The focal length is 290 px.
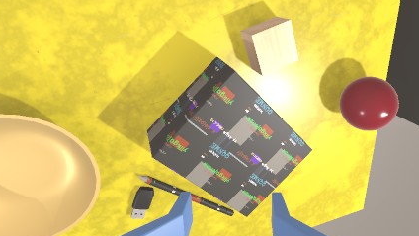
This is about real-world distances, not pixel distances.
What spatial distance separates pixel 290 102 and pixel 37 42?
0.222 meters

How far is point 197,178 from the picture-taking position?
0.244 meters

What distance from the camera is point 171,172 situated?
0.958 feet

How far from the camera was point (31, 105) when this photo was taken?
0.772 feet

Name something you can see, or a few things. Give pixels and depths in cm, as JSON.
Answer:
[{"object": "pen", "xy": [195, 197], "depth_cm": 30.5}, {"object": "block", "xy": [270, 44], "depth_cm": 23.7}, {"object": "plug", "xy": [142, 201], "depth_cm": 28.8}, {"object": "box", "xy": [227, 139], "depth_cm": 23.6}, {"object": "bowl", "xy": [7, 181], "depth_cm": 25.0}, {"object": "ball", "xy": [369, 103], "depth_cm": 26.4}]

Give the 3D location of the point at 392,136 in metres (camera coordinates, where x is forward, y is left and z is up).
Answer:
(1.417, -0.950, -0.097)

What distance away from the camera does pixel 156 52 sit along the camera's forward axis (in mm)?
242

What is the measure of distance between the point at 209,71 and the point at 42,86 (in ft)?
0.415

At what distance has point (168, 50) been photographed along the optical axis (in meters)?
0.244

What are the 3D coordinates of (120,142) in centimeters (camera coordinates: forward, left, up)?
(26.6, 7.7, -2.1)

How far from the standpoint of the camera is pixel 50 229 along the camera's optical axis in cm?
25.7

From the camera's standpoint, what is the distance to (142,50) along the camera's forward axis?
239 mm

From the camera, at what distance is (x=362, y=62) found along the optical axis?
0.301 metres
